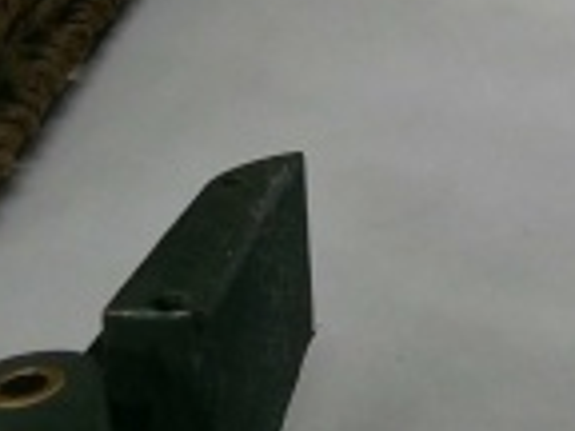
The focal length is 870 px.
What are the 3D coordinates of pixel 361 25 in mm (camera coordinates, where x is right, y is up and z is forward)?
(14, 35, 157)

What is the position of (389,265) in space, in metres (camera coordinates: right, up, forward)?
(0.016, -0.007, 0.131)

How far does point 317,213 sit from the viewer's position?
0.14 metres

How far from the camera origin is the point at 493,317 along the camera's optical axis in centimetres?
12.3

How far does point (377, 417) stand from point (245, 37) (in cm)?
7.5

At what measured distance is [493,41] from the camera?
150mm

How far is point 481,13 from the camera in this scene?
154 mm

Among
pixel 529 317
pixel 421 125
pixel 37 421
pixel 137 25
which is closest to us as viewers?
pixel 37 421

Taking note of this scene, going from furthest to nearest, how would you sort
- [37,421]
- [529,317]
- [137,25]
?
[137,25] → [529,317] → [37,421]

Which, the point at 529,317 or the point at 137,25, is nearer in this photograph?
the point at 529,317

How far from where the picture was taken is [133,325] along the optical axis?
0.07m

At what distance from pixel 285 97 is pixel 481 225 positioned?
0.04 metres

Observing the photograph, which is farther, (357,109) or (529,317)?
(357,109)

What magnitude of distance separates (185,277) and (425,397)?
57 millimetres

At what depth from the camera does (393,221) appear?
13.5cm

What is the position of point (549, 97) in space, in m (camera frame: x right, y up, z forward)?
(0.044, 0.020, 0.142)

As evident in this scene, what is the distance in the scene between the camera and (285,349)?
0.09m

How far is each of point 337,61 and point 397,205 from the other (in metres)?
0.03

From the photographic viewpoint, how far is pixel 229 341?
0.07 m

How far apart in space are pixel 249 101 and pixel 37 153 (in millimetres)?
35

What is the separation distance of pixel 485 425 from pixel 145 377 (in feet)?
0.20

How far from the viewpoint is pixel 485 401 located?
0.12m
